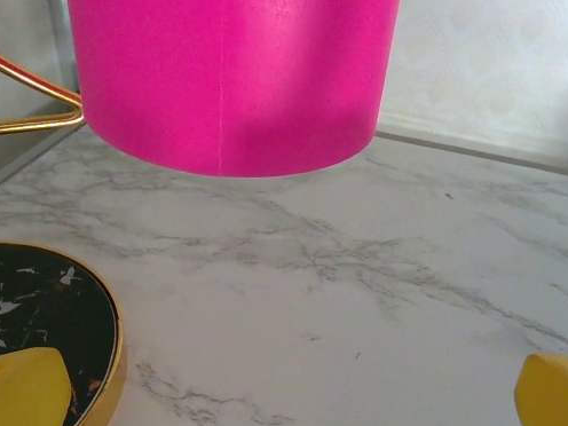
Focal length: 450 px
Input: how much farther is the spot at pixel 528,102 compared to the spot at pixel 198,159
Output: 34.8 cm
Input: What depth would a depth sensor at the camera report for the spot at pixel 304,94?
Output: 8.9 cm
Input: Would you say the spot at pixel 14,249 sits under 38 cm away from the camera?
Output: yes
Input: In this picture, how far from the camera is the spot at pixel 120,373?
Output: 20.1 cm
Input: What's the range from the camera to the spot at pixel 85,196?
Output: 32.6 cm
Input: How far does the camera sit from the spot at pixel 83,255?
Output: 27.5 cm
